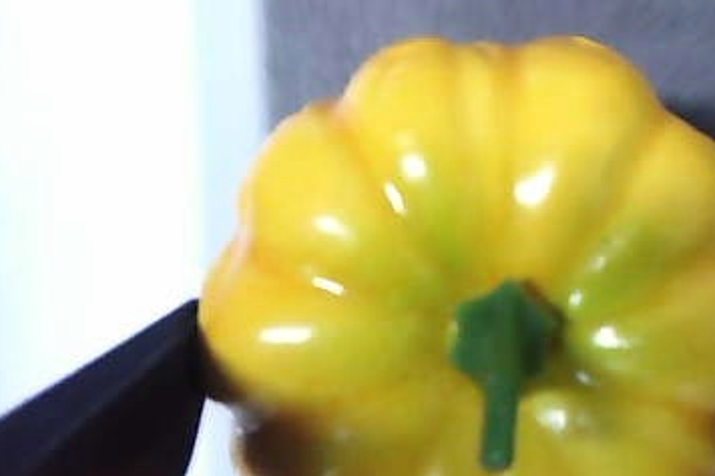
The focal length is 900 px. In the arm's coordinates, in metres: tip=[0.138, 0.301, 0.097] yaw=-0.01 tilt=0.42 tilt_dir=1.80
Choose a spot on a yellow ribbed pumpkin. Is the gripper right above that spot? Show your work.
Yellow ribbed pumpkin: pixel (493, 316)
Where the gripper would land: (495, 327)
Error right in the image: about 0.002 m
Error up in the image: about 0.007 m
Image right, in the arm's axes = (cos(yaw), sin(yaw)) = (cos(-0.01), sin(-0.01)) = (1.000, -0.010)
Image up, in the arm's axes = (-sin(yaw), cos(yaw)) = (0.010, 1.000)
Move = error right * image right + error up * image up = 0.002 * (1.000, -0.010) + 0.007 * (0.010, 1.000) = (0.002, 0.007) m
Target = tip + move = (0.138, 0.301) + (0.002, 0.007) = (0.140, 0.308) m
Distance to move = sqrt(0.002^2 + 0.007^2) = 0.007 m
Lined up (within 0.02 m)? 0.007 < 0.02, so yes
